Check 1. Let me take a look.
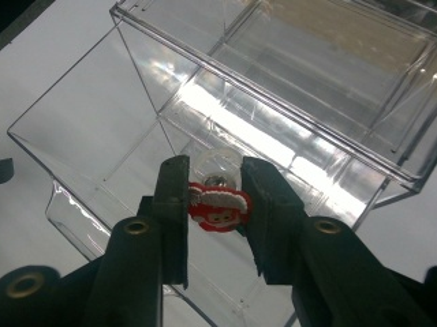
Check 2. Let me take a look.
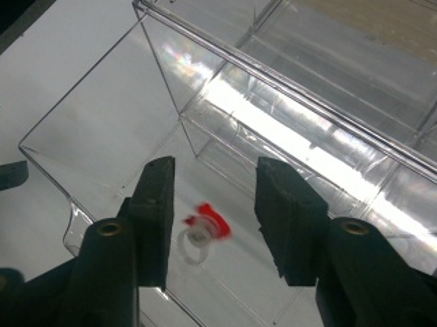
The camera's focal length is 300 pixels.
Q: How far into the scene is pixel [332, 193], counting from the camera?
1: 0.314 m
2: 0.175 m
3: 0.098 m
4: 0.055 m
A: 1
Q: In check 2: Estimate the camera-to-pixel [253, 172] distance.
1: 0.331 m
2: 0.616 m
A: 1
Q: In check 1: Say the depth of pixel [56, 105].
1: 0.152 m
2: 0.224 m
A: 1
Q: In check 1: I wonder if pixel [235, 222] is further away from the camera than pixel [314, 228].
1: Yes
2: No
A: 1
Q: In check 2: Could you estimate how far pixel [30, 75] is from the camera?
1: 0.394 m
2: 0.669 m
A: 1
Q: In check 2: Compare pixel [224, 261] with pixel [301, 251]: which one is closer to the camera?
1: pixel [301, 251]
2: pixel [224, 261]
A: 1
